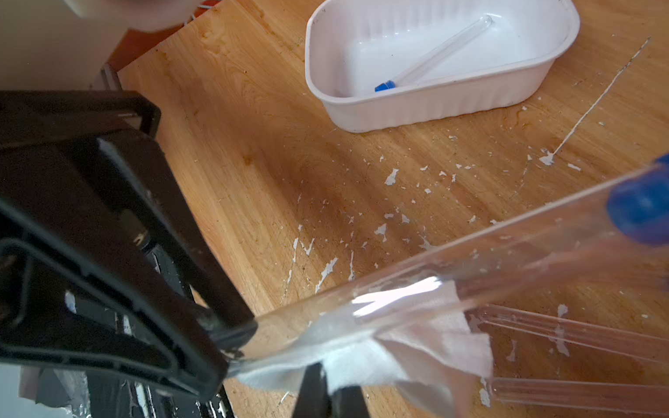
closest to lens, the white tray at (442, 110) or the spot at pixel (158, 365) ... The spot at pixel (158, 365).
the spot at pixel (158, 365)–the white tray at (442, 110) distance ... 0.296 m.
the spot at pixel (217, 374) or the spot at pixel (550, 3) farther away ... The spot at pixel (550, 3).
the spot at pixel (446, 8) vs the spot at pixel (570, 324) farther ... The spot at pixel (446, 8).
farther from viewpoint the spot at pixel (563, 409) vs the spot at pixel (249, 282) ... The spot at pixel (249, 282).
line length the spot at pixel (446, 8) to the spot at pixel (570, 324) ... 0.335 m.
real distance the spot at pixel (563, 409) to the spot at pixel (217, 374) ... 0.233 m.
